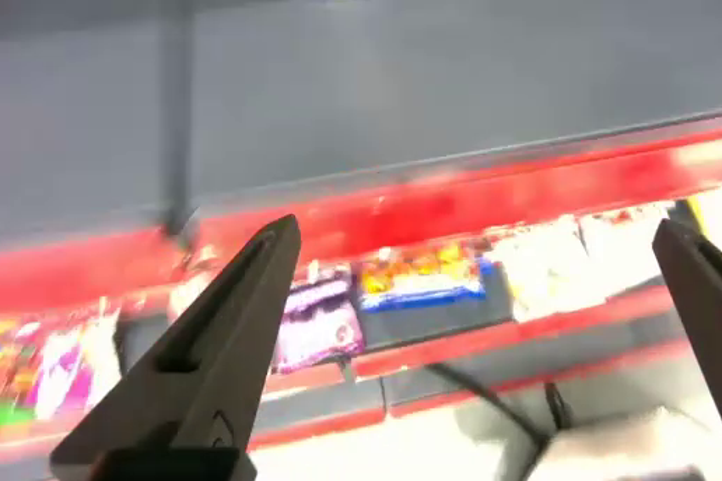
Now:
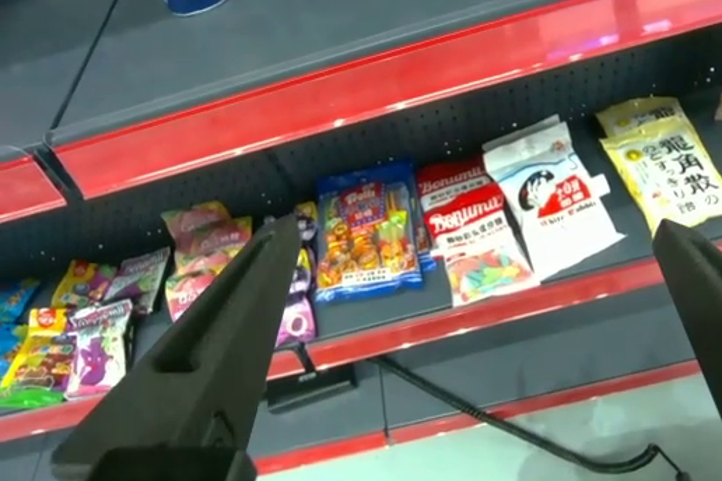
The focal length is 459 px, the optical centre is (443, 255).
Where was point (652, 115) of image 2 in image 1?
hidden
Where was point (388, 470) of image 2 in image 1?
[382, 442]
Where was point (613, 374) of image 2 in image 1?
[609, 355]
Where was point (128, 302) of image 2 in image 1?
hidden
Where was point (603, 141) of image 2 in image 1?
hidden
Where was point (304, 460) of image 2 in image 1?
[294, 436]
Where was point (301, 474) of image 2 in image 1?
[289, 448]
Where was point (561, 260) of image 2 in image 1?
[628, 278]
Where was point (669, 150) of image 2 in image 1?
out of view
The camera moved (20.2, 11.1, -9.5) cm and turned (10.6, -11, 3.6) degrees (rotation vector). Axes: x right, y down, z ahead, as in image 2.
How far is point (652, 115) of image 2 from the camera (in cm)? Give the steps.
Same point in image 1: hidden, so can't triangulate
Depth by eye ≈ 72.9 cm
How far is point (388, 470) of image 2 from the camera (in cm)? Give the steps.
Same point in image 1: (382, 442)
Lens distortion: small
Without the rotation = (382, 442) rotated by (-10.6, 11, -3.6) degrees = (485, 550)
Parallax in x = 485 − 388 = 97 px
Pixels from centre = 485 − 443 = 42 px
Depth = (focal length × move right − pixels from centre × move ahead) ÷ parallax = (459 × 20.2 − 42 × (-9.5)) ÷ 97 = (9271.8 − (-399)) ÷ 97 = 9670.8 ÷ 97 = 99.7 cm
